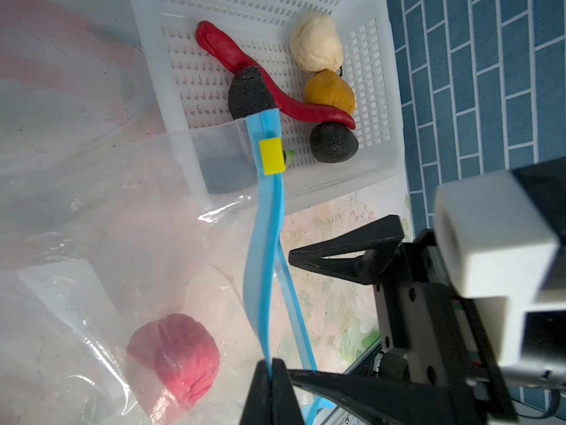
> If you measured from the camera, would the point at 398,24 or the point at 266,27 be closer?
The point at 266,27.
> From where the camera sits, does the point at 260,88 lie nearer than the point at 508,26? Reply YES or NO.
YES.
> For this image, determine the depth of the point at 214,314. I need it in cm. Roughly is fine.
29 centimetres.
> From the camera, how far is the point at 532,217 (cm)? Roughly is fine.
7 centimetres.
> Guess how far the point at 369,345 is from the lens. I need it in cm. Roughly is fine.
51 centimetres.
